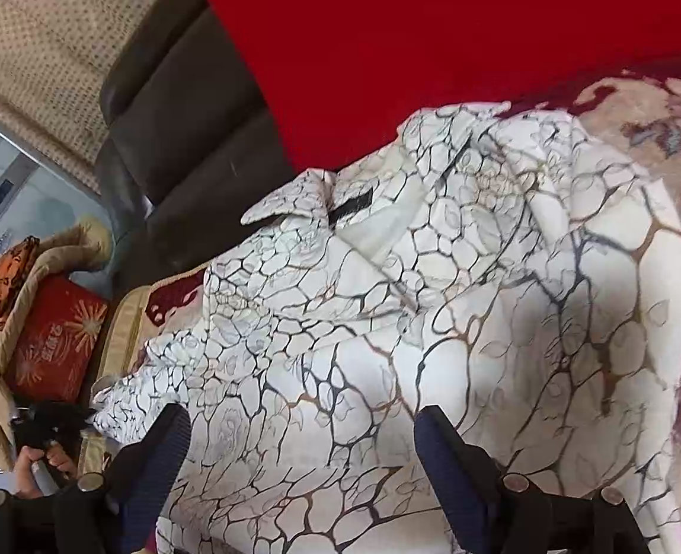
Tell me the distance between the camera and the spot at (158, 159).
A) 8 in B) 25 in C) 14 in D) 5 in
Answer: B) 25 in
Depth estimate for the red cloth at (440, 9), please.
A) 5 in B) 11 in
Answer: B) 11 in
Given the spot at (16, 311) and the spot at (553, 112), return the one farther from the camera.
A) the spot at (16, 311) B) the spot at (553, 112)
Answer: A) the spot at (16, 311)
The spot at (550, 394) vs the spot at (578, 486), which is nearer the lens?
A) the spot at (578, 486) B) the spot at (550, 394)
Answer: A) the spot at (578, 486)
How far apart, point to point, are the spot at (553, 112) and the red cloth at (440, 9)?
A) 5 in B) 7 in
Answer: B) 7 in
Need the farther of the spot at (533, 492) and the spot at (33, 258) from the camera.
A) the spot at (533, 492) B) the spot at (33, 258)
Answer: B) the spot at (33, 258)
